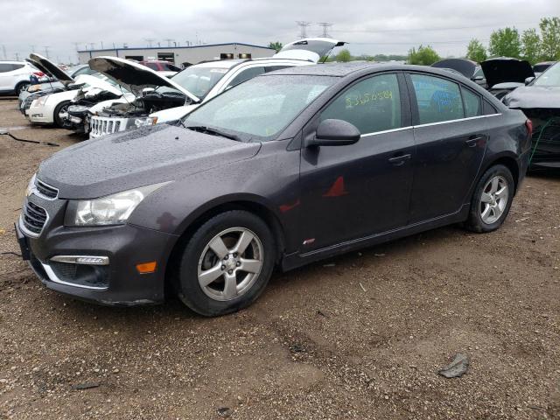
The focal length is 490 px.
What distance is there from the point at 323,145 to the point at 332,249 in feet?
2.56

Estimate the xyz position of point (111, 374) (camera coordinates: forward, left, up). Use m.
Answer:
(2.64, 0.90, -0.88)

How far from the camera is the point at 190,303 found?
9.91ft

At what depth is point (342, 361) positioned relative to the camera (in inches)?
109

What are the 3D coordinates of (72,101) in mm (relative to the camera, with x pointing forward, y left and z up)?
(11312, 4776, 2504)

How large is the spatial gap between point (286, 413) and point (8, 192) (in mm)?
5339

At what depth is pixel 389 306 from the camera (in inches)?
134

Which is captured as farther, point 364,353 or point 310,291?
point 310,291

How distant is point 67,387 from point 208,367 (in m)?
0.72

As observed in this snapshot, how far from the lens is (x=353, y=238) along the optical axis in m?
3.70

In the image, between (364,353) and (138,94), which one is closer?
(364,353)

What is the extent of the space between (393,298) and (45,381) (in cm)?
225

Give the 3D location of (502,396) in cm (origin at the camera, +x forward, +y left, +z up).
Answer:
(251, -114, -95)

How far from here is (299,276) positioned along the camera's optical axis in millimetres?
3850

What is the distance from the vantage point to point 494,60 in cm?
839

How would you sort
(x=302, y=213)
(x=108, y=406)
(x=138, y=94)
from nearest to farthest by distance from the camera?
(x=108, y=406), (x=302, y=213), (x=138, y=94)

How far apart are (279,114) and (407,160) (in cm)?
106

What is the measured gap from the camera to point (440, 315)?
329 cm

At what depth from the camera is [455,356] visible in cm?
284

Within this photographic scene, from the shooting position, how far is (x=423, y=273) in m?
3.94

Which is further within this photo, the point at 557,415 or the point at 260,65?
the point at 260,65

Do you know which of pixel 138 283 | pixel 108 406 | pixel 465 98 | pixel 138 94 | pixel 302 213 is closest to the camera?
pixel 108 406

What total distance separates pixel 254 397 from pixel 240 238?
1.01m
